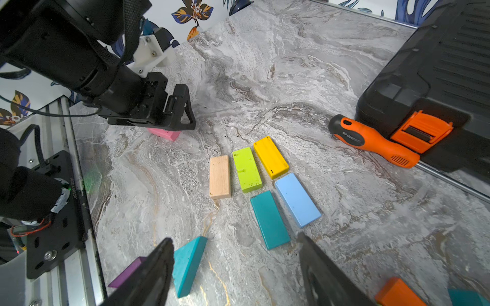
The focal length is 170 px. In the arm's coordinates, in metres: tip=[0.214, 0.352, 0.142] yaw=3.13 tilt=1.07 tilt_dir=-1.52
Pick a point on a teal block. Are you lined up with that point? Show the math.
Teal block: pixel (187, 255)
Going straight down, the gripper lands at: (252, 262)
Gap right in the image ≈ -0.069 m
Gap up in the image ≈ 0.005 m
Image right, in the arm's axes = (cos(yaw), sin(yaw)) = (cos(3.13), sin(3.13)) = (-1.000, 0.012)
Image up, in the arm's axes = (-sin(yaw), cos(yaw)) = (-0.012, -1.000)
Move = gap right × image right + gap up × image up = -0.069 × (-1.000, 0.012) + 0.005 × (-0.012, -1.000) = (0.069, -0.006) m
Target = tip + move = (0.214, 0.352) + (0.069, -0.006) = (0.283, 0.346) m
Length of the move = √(0.069² + (-0.006)²) = 0.069 m
Lined up (within 0.02 m)? 0.069 ≥ 0.02, so no
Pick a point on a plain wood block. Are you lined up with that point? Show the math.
Plain wood block: pixel (220, 188)
Going straight down, the gripper lands at: (252, 262)
Gap right in the image ≈ -0.040 m
Gap up in the image ≈ 0.083 m
Image right, in the arm's axes = (cos(yaw), sin(yaw)) = (cos(3.13), sin(3.13)) = (-1.000, 0.012)
Image up, in the arm's axes = (-sin(yaw), cos(yaw)) = (-0.012, -1.000)
Move = gap right × image right + gap up × image up = -0.040 × (-1.000, 0.012) + 0.083 × (-0.012, -1.000) = (0.039, -0.083) m
Target = tip + move = (0.214, 0.352) + (0.039, -0.083) = (0.253, 0.269) m
Length of the move = √(0.039² + (-0.083)²) = 0.092 m
Lined up (within 0.02 m)? 0.092 ≥ 0.02, so no
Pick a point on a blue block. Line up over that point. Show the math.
Blue block: pixel (293, 193)
Going straight down, the gripper lands at: (252, 262)
Gap right in the image ≈ 0.058 m
Gap up in the image ≈ 0.070 m
Image right, in the arm's axes = (cos(yaw), sin(yaw)) = (cos(3.13), sin(3.13)) = (-1.000, 0.012)
Image up, in the arm's axes = (-sin(yaw), cos(yaw)) = (-0.012, -1.000)
Move = gap right × image right + gap up × image up = 0.058 × (-1.000, 0.012) + 0.070 × (-0.012, -1.000) = (-0.059, -0.069) m
Target = tip + move = (0.214, 0.352) + (-0.059, -0.069) = (0.155, 0.283) m
Length of the move = √((-0.059)² + (-0.069)²) = 0.091 m
Lined up before moving (within 0.02 m)? 0.091 ≥ 0.02, so no
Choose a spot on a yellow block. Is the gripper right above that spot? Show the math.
Yellow block: pixel (273, 161)
Going straight down, the gripper lands at: (252, 262)
Gap right in the image ≈ 0.038 m
Gap up in the image ≈ 0.117 m
Image right, in the arm's axes = (cos(yaw), sin(yaw)) = (cos(3.13), sin(3.13)) = (-1.000, 0.012)
Image up, in the arm's axes = (-sin(yaw), cos(yaw)) = (-0.012, -1.000)
Move = gap right × image right + gap up × image up = 0.038 × (-1.000, 0.012) + 0.117 × (-0.012, -1.000) = (-0.039, -0.117) m
Target = tip + move = (0.214, 0.352) + (-0.039, -0.117) = (0.175, 0.235) m
Length of the move = √((-0.039)² + (-0.117)²) = 0.123 m
Lined up (within 0.02 m)? 0.123 ≥ 0.02, so no
